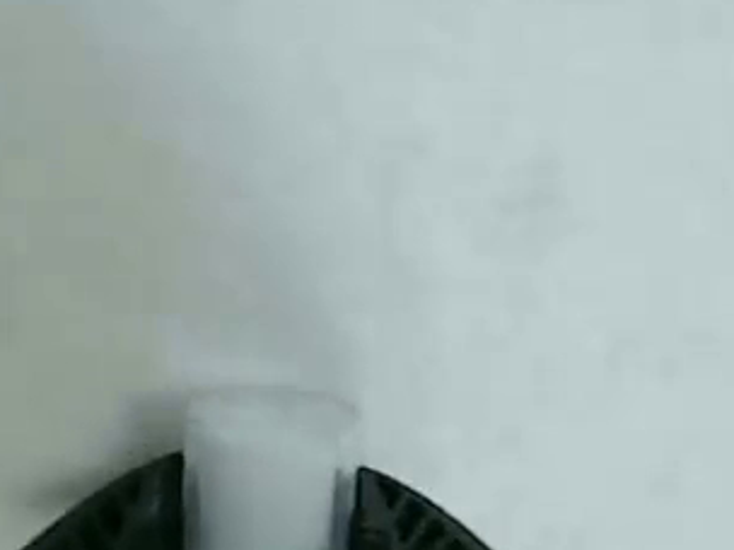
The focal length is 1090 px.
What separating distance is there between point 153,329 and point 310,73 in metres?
0.037

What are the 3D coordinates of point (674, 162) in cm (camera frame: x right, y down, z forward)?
(4.0, -1.4, 14.7)

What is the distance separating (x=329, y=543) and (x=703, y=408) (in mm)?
60

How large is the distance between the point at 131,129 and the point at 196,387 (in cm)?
3.3

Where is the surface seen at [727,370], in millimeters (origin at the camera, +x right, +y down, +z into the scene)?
(50, 13, 156)

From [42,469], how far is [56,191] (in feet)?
0.117

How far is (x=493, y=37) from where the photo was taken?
138 millimetres

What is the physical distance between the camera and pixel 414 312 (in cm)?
14.4

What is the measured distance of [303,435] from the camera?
0.125 m

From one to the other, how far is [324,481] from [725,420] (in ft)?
0.210

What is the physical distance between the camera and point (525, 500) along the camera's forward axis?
154mm

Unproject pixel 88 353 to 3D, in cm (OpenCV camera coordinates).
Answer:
(-3.5, 1.0, 13.4)

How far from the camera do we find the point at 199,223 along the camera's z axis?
0.134 m

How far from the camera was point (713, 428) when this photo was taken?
0.518 ft

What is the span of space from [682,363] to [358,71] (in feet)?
0.199

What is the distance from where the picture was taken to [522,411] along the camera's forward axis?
151mm

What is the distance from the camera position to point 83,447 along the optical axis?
137 mm

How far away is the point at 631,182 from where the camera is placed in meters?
0.147
